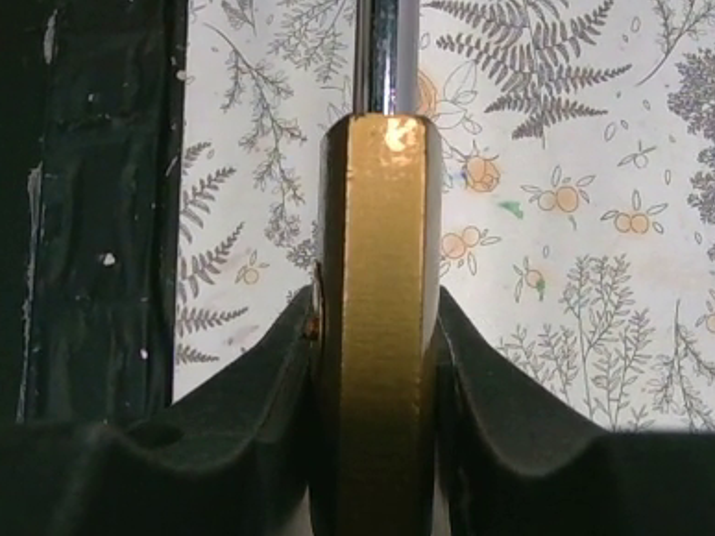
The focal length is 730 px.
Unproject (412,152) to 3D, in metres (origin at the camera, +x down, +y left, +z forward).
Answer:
(-0.013, -0.006, 0.079)

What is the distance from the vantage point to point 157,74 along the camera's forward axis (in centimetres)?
38.8

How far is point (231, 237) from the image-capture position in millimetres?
370

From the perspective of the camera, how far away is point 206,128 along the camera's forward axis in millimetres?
378

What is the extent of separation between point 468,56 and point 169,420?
0.320 m

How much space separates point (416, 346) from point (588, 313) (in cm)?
28.6

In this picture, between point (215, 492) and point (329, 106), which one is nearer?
point (215, 492)

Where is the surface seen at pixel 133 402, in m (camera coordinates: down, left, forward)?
(0.066, 0.110, 0.369)

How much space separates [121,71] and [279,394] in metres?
0.343

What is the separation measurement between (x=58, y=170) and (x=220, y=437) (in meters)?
0.348

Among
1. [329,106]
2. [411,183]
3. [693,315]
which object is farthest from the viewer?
[329,106]

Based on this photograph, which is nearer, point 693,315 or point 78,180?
point 693,315

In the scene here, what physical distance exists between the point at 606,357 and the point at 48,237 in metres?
0.287

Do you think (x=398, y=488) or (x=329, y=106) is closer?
(x=398, y=488)

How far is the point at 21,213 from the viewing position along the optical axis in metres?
0.385

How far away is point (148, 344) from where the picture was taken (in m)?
0.372

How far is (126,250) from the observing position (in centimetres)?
37.8

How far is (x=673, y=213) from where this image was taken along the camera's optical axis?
347mm

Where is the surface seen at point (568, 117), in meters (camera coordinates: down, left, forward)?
(-0.076, -0.106, 0.358)

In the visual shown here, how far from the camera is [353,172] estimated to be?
79 millimetres

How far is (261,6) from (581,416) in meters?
0.347

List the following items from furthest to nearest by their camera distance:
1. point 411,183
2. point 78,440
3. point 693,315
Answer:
point 693,315, point 411,183, point 78,440

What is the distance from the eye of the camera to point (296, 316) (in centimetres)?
12.4
